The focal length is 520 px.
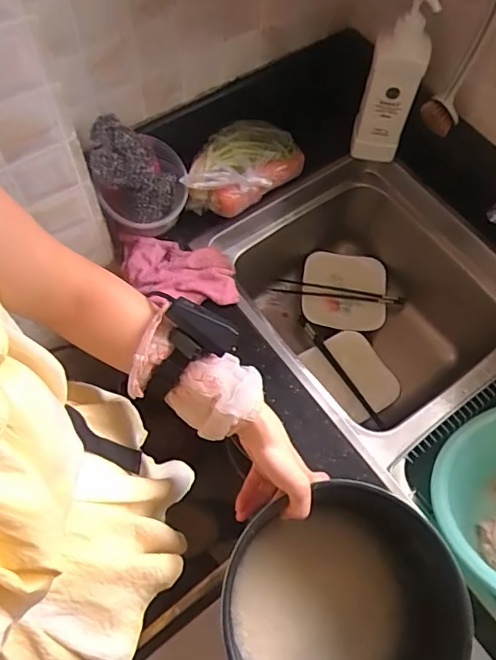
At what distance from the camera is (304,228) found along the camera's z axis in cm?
106.2

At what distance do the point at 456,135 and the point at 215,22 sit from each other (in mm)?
435

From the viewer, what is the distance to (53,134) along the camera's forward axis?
1.926 ft

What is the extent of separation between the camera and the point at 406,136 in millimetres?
915

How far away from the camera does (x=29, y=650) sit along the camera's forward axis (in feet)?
1.356

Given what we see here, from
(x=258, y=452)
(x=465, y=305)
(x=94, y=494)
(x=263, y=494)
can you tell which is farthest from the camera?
(x=465, y=305)

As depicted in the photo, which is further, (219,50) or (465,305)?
(465,305)

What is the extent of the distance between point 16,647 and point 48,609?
32mm

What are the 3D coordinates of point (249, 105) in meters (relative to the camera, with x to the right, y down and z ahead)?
(0.003, -0.394, 0.915)

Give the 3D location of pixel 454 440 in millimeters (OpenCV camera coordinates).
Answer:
(314, 168, 795)

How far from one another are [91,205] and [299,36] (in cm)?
48.4

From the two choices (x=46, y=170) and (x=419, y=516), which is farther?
(x=46, y=170)

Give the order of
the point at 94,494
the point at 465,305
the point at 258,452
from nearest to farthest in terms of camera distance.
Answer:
the point at 94,494 < the point at 258,452 < the point at 465,305

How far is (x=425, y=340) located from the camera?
1.058 m

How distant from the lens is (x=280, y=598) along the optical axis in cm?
61.0

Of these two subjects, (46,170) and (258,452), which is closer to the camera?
(258,452)

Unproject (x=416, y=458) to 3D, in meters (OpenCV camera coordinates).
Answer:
(0.249, 0.190, 0.772)

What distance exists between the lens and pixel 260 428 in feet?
1.722

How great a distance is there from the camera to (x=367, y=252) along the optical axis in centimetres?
110.1

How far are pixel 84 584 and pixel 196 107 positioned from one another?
727 millimetres

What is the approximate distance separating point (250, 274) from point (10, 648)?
777 millimetres

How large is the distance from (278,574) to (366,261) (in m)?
0.686

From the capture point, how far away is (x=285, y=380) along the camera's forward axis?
2.512 ft
